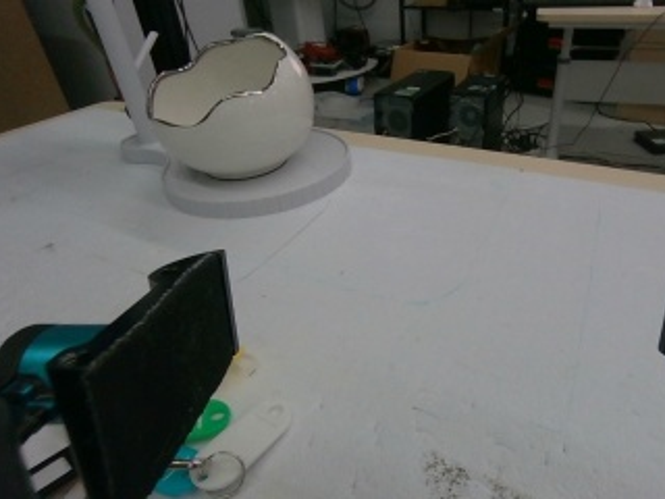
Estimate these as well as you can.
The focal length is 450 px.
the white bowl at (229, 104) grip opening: 12 centimeters
